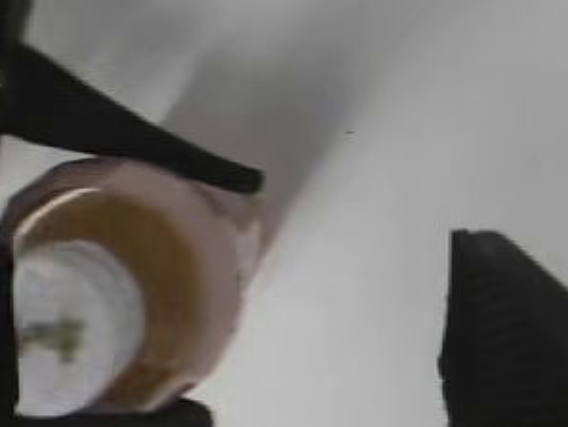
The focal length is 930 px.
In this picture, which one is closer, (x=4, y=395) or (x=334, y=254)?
(x=4, y=395)

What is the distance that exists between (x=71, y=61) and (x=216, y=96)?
0.062 metres

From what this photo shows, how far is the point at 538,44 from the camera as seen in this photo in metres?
0.369

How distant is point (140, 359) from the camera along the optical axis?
20.8 centimetres

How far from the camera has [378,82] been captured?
0.375 metres

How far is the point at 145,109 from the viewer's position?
1.254 ft

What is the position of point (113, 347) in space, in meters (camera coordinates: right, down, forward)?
(-0.034, 0.026, 0.188)

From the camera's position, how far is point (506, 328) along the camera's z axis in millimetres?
101

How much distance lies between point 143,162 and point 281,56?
0.506 ft

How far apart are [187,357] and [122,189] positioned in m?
0.043

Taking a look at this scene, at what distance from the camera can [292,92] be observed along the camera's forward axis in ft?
1.237

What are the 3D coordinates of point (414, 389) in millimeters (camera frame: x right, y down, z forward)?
(55, 74, 412)

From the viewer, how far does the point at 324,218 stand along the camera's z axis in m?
0.397

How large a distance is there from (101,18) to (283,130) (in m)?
0.087

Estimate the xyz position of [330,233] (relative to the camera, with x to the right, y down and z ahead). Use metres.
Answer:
(0.020, 0.008, 0.398)

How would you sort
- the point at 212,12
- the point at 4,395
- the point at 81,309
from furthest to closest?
the point at 212,12 > the point at 81,309 > the point at 4,395

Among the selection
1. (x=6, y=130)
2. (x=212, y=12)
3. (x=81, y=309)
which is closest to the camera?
(x=81, y=309)

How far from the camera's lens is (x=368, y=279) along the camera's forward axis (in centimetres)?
40.2

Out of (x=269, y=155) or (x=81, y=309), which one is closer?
(x=81, y=309)

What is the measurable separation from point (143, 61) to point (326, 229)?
0.104 m

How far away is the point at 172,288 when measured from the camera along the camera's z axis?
0.218 metres

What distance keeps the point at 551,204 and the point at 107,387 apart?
246mm

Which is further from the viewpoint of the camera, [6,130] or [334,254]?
[334,254]
